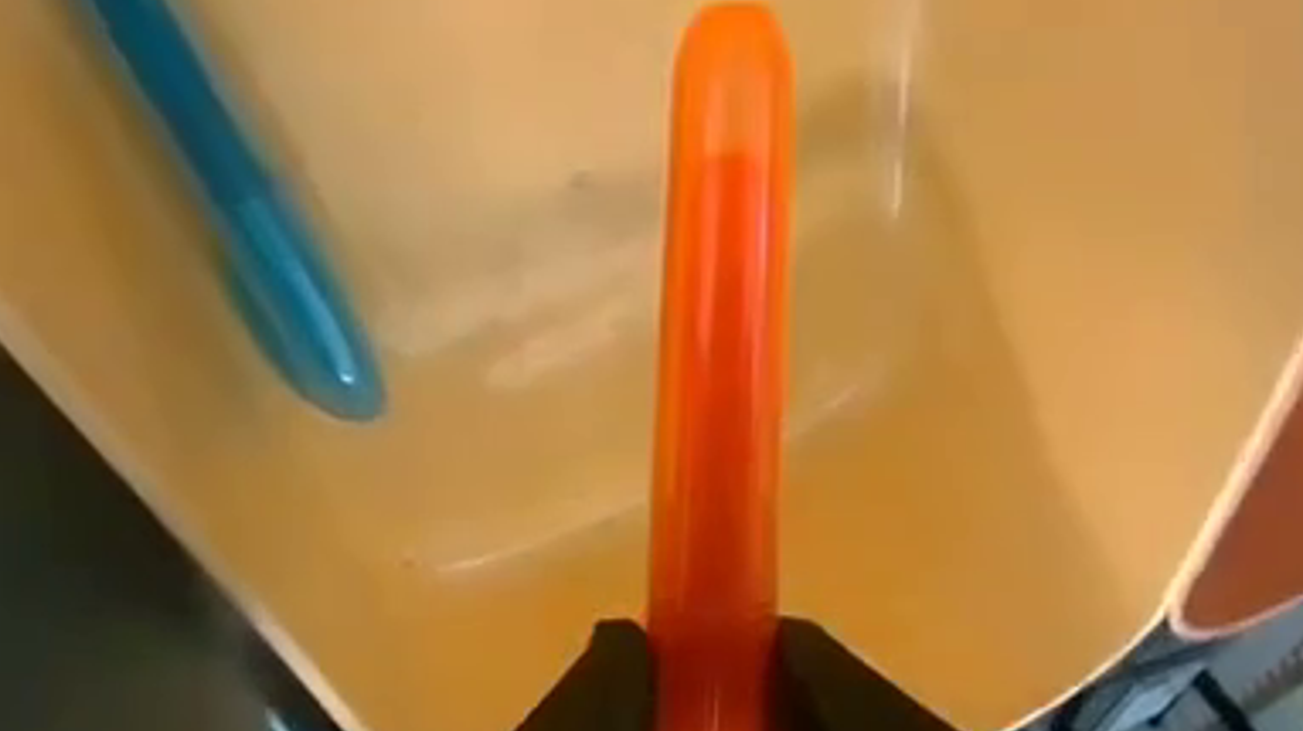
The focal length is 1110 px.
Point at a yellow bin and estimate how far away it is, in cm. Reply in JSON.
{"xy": [1103, 239], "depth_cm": 16.6}
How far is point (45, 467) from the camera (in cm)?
14.1
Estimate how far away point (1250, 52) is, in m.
0.127
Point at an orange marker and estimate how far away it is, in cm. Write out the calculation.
Location: (716, 406)
Edges: (655, 475), (780, 480)
Apparent size = sqrt((780 - 655)^2 + (480 - 475)^2) = 125 px
Physical size ≈ 1.1 cm
Distance = focal length * physical size / apparent size = 1110 * 1.1 / 125 = 9.8 cm
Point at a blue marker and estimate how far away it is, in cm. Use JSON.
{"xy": [212, 168], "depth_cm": 14.3}
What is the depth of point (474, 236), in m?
0.175
